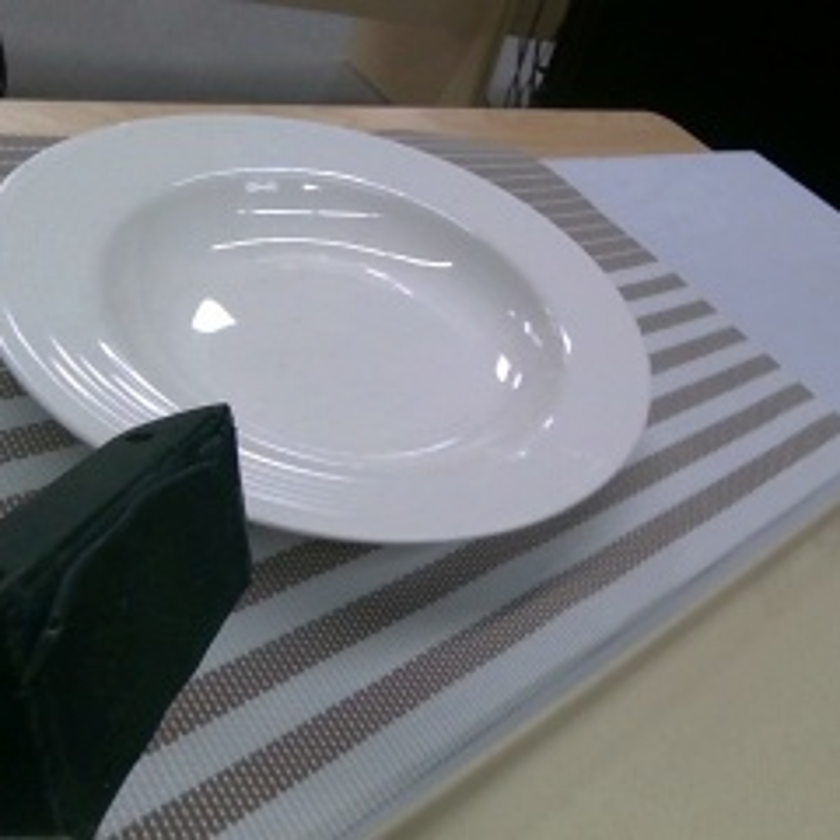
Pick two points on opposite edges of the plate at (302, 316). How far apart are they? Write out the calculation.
Physical size ≈ 20.3 cm
Opposite edges: (5, 182), (622, 465)
Size in pixels = √((622 − 5)² + (465 − 182)²) = 679 px
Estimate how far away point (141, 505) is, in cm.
6.9
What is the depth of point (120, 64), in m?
1.82
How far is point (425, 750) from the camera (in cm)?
18.5
